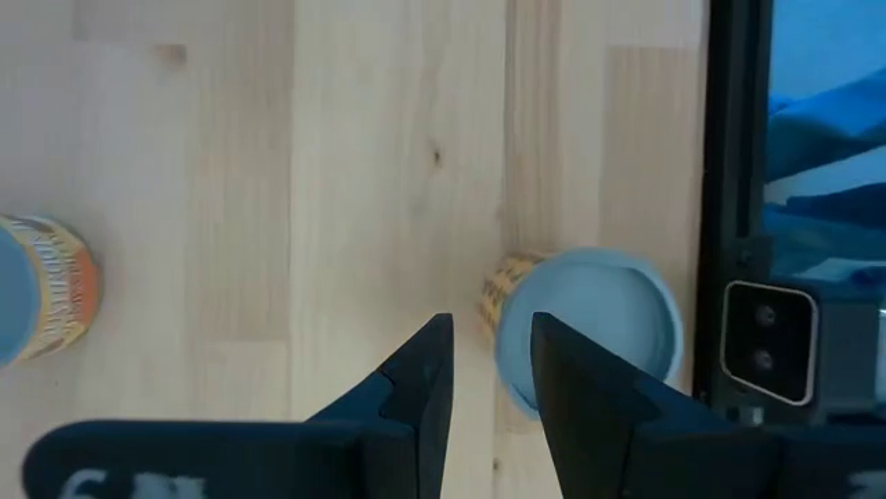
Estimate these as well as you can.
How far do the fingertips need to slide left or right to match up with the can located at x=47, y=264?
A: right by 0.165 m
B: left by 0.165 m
B
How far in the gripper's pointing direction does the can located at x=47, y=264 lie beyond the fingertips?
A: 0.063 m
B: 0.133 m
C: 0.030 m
A
